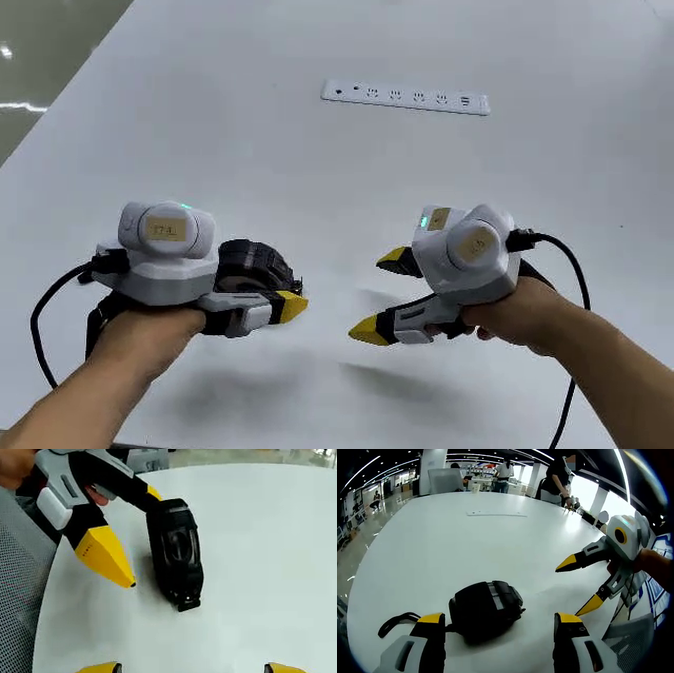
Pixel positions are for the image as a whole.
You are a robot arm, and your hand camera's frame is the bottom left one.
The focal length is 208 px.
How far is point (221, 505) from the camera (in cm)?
38.1
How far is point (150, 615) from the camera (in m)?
0.207
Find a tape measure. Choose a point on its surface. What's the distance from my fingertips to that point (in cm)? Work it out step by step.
Where the fingertips would meet: at (199, 658), depth ~ 12.5 cm
Tape measure: at (175, 549), depth ~ 19.2 cm
Forward = object depth - fingertip depth = 19.2 - 12.5 = 6.7 cm
Right of the fingertips ~ -2.1 cm
Down from the fingertips ~ -7.4 cm
Distance = sqrt(forward**2 + right**2 + down**2) = sqrt(6.7**2 + (-2.1)**2 + (-7.4)**2) = 10.2 cm
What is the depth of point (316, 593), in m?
0.219
